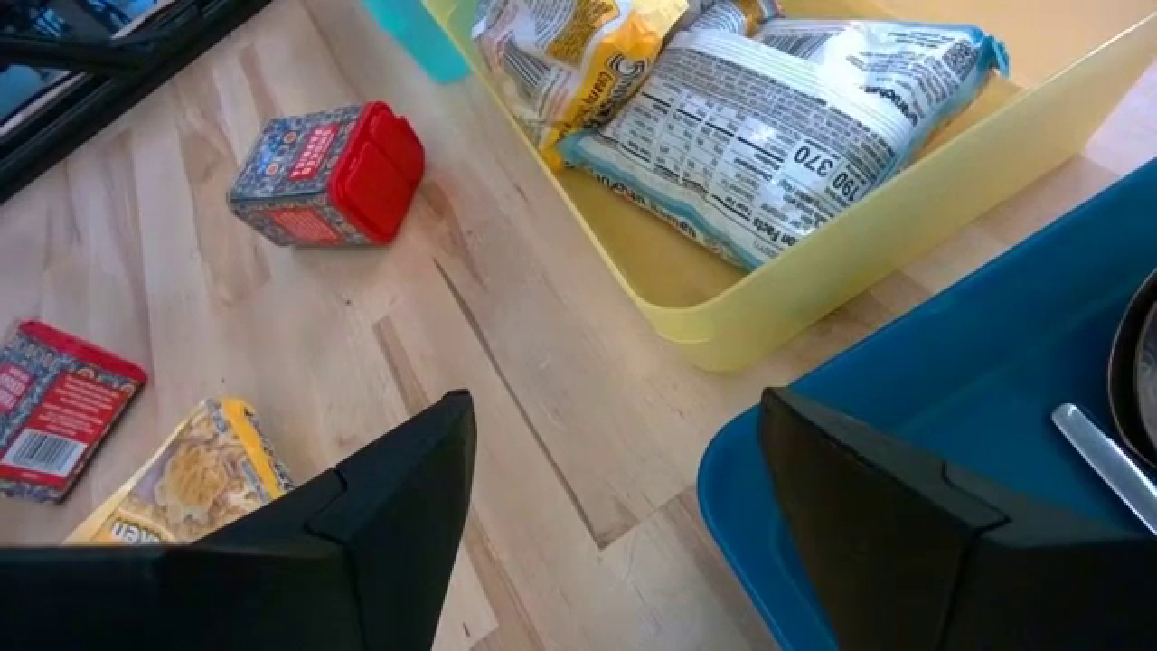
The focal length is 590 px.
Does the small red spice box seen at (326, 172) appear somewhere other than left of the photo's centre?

No.

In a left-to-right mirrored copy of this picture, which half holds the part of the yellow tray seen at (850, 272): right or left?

Left.

